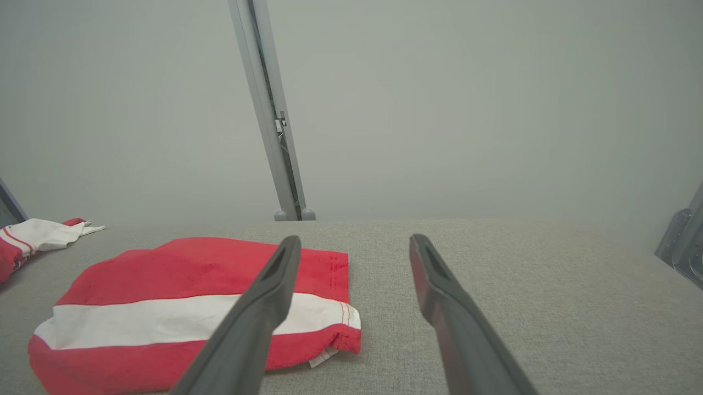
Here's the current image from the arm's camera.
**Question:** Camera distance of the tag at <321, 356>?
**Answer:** That's 205 millimeters.

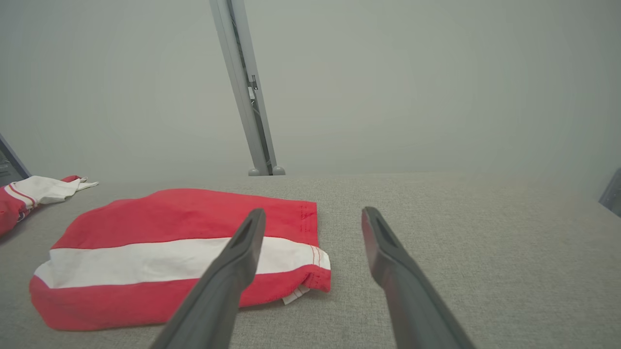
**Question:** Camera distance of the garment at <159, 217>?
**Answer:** That's 228 millimeters.

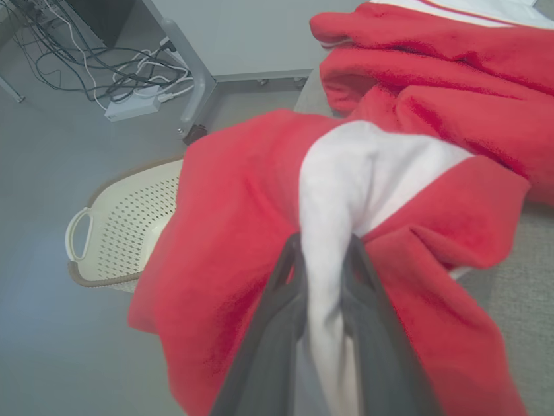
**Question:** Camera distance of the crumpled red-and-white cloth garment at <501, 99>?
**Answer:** That's 141 millimeters.

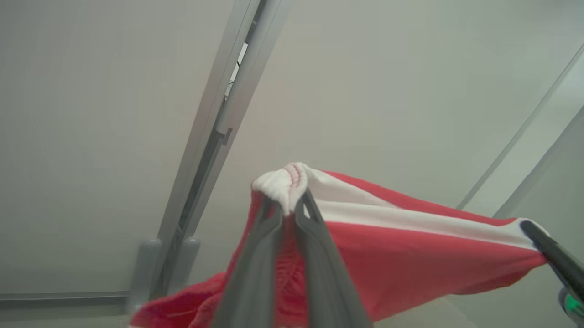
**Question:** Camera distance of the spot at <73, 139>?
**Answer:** That's 278 millimeters.

